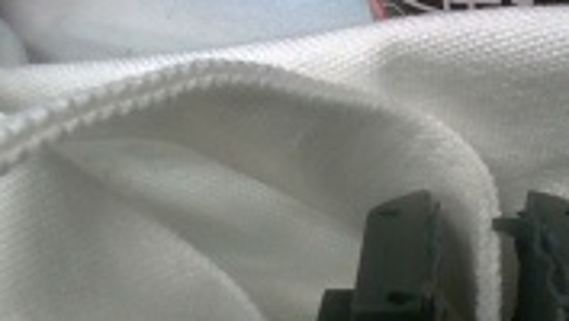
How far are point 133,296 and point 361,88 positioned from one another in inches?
2.00

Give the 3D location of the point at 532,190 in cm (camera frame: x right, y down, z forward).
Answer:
(3.3, 0.4, 8.9)

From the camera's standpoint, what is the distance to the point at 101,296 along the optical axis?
11.1cm

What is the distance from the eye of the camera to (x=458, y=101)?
3.45 inches

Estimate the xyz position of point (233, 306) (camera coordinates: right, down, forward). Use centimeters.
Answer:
(-0.7, 2.2, 10.5)

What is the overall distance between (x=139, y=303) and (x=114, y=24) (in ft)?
0.362

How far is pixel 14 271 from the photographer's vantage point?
105 mm

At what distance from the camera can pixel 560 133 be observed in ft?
0.295

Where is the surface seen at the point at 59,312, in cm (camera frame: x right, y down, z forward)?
(-3.3, 2.3, 10.9)

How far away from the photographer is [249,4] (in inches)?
7.55

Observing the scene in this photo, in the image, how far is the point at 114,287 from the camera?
0.364ft

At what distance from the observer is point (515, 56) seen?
0.281ft

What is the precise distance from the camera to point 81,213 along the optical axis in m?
0.107

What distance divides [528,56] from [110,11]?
0.146 metres

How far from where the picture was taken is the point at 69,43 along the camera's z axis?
0.666ft

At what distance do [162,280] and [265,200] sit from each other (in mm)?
22

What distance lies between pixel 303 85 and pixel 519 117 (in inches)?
1.20
